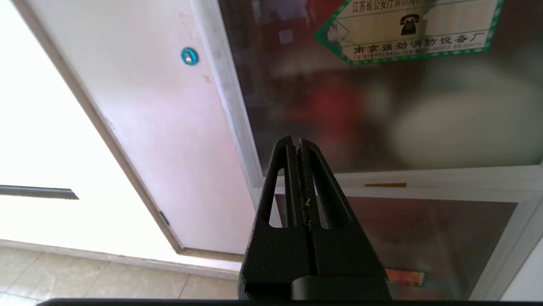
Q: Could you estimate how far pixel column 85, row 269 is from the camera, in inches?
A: 69.1
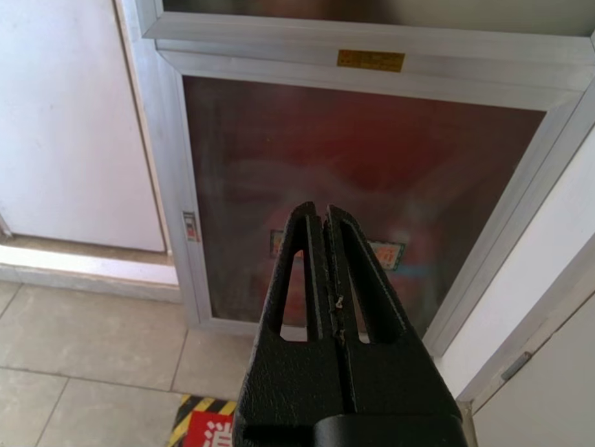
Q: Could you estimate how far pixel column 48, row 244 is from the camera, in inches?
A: 50.0
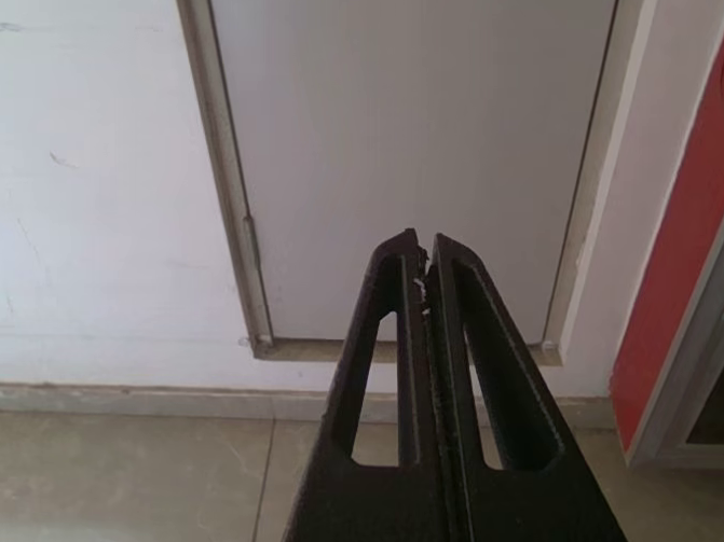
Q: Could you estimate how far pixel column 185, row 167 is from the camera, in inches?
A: 40.5
